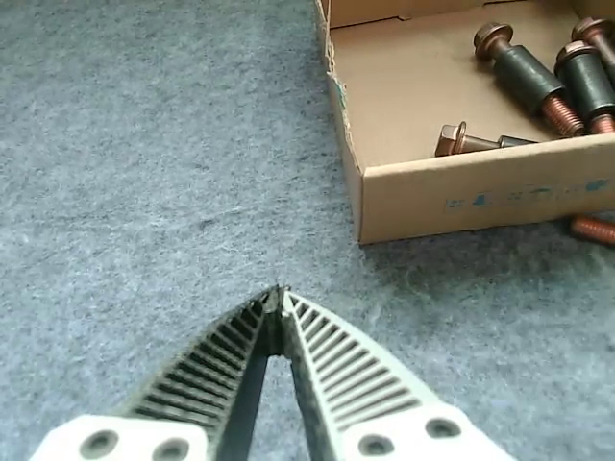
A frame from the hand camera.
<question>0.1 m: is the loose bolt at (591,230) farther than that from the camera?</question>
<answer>Yep.</answer>
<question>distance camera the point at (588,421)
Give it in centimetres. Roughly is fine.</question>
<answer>The point at (588,421) sits about 15 cm away.</answer>
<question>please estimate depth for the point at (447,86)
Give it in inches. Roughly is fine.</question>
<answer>9 in from the camera.</answer>
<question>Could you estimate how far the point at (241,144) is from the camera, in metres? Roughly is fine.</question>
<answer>Around 0.23 m.</answer>
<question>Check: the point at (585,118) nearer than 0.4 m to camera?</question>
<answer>Yep.</answer>
